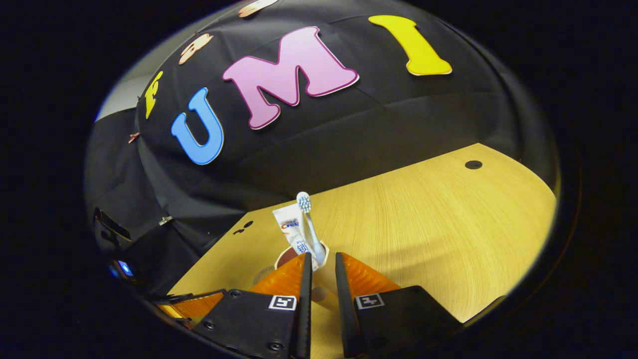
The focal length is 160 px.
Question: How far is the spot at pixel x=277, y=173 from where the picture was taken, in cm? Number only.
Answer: 54.6

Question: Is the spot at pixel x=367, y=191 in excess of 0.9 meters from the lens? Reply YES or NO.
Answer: NO.

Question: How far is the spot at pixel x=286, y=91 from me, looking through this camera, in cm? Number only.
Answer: 37.0

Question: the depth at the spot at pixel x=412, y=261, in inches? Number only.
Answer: 7.0

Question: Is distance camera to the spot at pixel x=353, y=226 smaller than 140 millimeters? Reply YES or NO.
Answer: NO.

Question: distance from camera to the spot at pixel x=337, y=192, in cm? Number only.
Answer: 51.8

